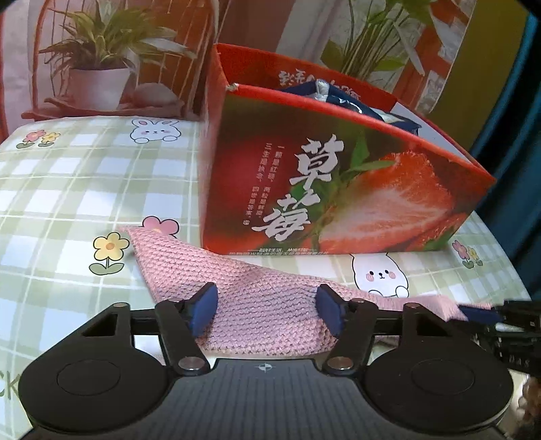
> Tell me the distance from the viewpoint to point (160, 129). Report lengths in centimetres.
31.6 cm.
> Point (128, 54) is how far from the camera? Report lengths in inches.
Point (128, 54) sits about 12.4 in away.
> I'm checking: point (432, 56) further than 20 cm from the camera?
Yes
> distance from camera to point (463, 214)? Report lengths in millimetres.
The camera is 229 mm from point (463, 214).
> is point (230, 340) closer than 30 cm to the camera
Yes
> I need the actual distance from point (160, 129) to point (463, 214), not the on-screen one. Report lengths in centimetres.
That's roughly 40.9 cm.
